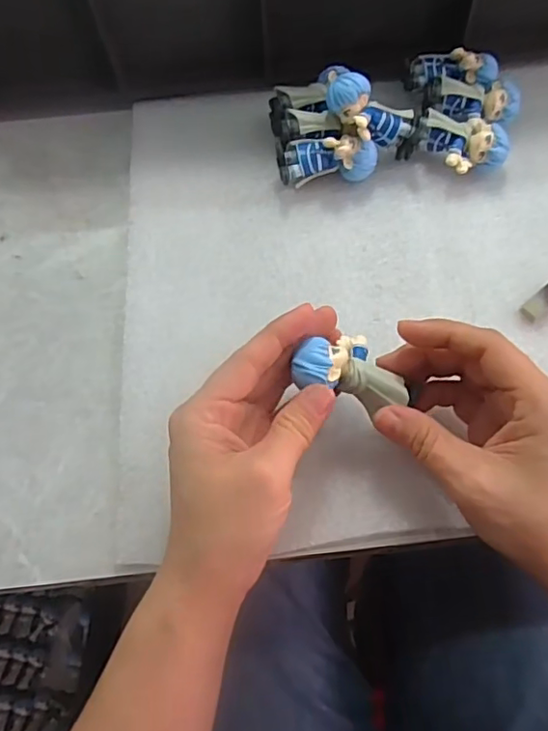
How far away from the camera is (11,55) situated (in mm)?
377

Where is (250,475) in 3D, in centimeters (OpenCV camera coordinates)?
(-1.0, 4.5, 23.8)

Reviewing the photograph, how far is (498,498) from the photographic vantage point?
0.242 meters

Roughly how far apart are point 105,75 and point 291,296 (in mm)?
207

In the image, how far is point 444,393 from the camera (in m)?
0.298

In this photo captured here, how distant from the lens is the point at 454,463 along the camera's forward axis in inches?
9.91

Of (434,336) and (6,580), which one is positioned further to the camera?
(6,580)

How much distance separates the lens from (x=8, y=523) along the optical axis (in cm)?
30.3

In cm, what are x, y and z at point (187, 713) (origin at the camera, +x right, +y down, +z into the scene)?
(-3.6, 14.6, 25.2)

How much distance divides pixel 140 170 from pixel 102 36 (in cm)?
8.6

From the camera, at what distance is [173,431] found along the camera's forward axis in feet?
0.848

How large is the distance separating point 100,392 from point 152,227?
11.0cm

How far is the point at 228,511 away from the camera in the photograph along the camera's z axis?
0.237 m

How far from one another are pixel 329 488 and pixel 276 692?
20.7cm

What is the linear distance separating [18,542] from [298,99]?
12.14 inches

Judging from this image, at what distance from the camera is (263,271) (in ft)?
1.153

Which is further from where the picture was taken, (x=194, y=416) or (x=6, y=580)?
(x=6, y=580)

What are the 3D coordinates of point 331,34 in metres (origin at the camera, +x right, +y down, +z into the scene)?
(0.040, -0.231, 0.392)

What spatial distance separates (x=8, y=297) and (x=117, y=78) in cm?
16.9

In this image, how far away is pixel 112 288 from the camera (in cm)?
35.6

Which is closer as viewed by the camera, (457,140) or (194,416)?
(194,416)

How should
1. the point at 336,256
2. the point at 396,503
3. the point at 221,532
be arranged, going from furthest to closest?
1. the point at 336,256
2. the point at 396,503
3. the point at 221,532

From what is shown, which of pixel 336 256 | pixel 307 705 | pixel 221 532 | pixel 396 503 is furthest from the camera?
pixel 307 705
